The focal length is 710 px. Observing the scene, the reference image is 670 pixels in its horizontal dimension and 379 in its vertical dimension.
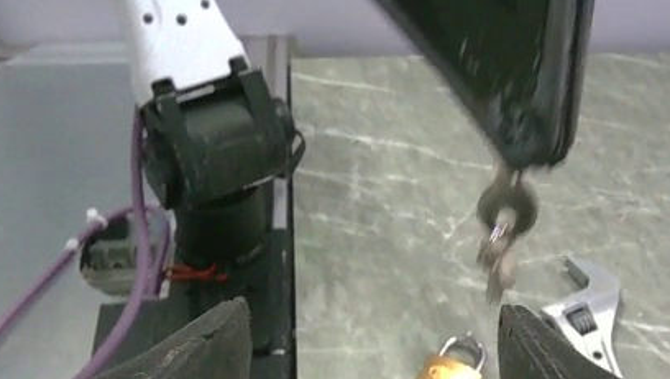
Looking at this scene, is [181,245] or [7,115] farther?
[7,115]

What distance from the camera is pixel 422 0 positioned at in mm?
165

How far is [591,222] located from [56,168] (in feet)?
1.440

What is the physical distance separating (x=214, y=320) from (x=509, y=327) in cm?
5.4

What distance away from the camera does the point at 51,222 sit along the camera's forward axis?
56.0 centimetres

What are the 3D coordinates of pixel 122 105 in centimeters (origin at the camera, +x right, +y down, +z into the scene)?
(-19.0, -7.5, 66.9)

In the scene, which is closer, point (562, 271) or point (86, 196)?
point (562, 271)

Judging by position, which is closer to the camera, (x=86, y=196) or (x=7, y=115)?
(x=86, y=196)

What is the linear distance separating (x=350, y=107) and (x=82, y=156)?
0.782 feet

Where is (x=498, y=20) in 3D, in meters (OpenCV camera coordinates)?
(0.036, -0.037, 0.156)

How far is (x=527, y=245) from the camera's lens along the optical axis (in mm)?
541

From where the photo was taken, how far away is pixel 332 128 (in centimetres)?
65.2

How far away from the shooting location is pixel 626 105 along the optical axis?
67.7cm

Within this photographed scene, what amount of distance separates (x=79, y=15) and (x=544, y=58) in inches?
25.97

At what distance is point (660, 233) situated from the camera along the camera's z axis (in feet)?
1.796

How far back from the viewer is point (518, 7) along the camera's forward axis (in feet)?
0.500

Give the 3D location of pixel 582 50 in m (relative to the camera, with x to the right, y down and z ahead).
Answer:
(0.055, -0.031, 0.157)

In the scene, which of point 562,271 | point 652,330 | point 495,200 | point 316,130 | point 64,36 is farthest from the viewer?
point 64,36

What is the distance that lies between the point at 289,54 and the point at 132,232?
11.74 inches

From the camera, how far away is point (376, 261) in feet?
1.740

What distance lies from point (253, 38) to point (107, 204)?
0.873ft

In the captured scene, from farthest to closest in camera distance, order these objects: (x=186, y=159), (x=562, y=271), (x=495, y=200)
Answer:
(x=562, y=271) → (x=186, y=159) → (x=495, y=200)

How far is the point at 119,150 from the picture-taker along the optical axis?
2.042 ft
